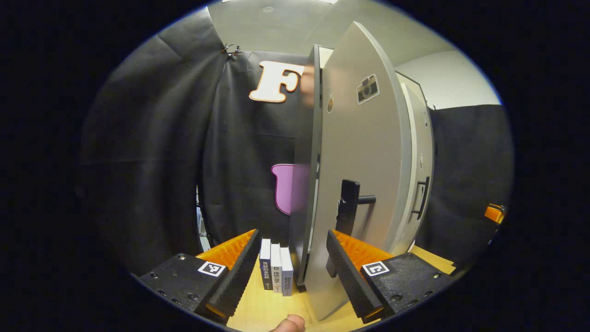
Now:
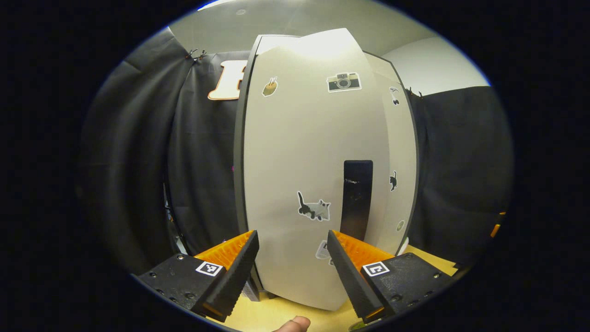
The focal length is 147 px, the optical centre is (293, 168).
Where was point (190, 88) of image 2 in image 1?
[226, 85]
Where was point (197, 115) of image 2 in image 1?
[234, 113]
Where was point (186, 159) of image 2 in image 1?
[223, 157]
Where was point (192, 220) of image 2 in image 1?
[223, 218]
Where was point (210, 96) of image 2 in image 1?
[251, 96]
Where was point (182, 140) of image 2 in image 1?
[219, 138]
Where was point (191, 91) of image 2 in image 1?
[227, 88]
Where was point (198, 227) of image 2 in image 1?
[227, 225]
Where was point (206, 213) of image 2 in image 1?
[238, 211]
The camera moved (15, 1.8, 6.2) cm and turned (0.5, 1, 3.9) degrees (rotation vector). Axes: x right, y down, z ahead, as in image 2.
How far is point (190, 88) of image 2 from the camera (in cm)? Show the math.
Match in image 1: (226, 85)
Lens distortion: too large to triangulate
Depth ≈ 49.8 cm
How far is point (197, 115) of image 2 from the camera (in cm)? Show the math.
Match in image 1: (234, 113)
Lens distortion: too large to triangulate
Depth ≈ 52.7 cm
